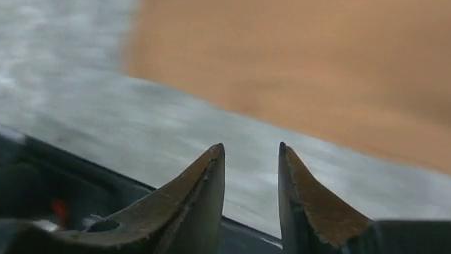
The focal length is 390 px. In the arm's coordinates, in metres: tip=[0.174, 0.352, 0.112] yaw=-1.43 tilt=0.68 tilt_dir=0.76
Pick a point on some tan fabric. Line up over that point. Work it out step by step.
Tan fabric: at (379, 12)
Going straight down, the gripper lands at: (329, 88)
Offset right in the picture ≈ 0.026 m
Offset up in the picture ≈ 0.046 m
Picture right, in the arm's axes = (cos(yaw), sin(yaw)) = (cos(-1.43), sin(-1.43)) = (0.140, -0.990)
Picture up, in the arm's axes = (-sin(yaw), cos(yaw)) = (0.990, 0.140)
Move = offset right × picture right + offset up × picture up = 0.026 × (0.140, -0.990) + 0.046 × (0.990, 0.140) = (0.049, -0.019) m
Target = tip + move = (0.174, 0.352) + (0.049, -0.019) = (0.223, 0.333) m
Length of the move = √(0.049² + (-0.019)²) = 0.053 m
Lined up before the move (within 0.02 m)? 0.053 ≥ 0.02, so no
